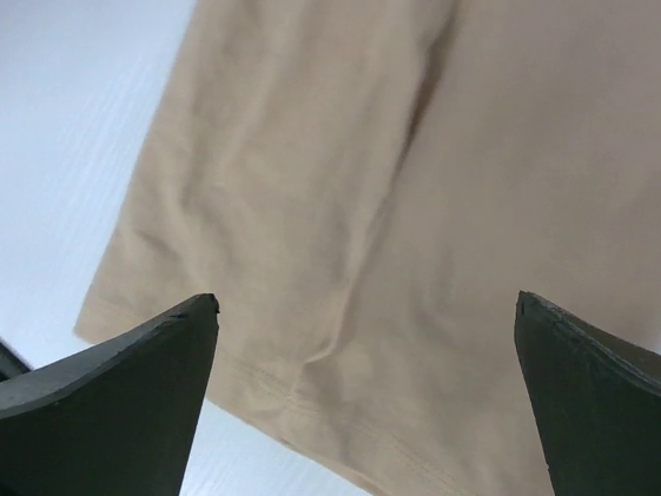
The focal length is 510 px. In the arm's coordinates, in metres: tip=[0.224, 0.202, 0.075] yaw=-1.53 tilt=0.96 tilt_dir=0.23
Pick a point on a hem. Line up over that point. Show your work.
Hem: pixel (372, 462)
Spot straight below the gripper: (409, 294)
Gap right in the picture ≈ -0.017 m
Gap up in the picture ≈ -0.072 m
Picture right, in the arm's axes = (cos(yaw), sin(yaw)) = (cos(-1.53), sin(-1.53)) = (0.041, -0.999)
Picture up, in the arm's axes = (-sin(yaw), cos(yaw)) = (0.999, 0.041)
Move = gap right × picture right + gap up × picture up = -0.017 × (0.041, -0.999) + (-0.072) × (0.999, 0.041) = (-0.073, 0.014) m
Goal = tip + move = (0.224, 0.202) + (-0.073, 0.014) = (0.151, 0.216) m
Distance to move = √((-0.073)² + 0.014²) = 0.074 m
Lined up to begin with (within 0.02 m)? 0.074 ≥ 0.02, so no
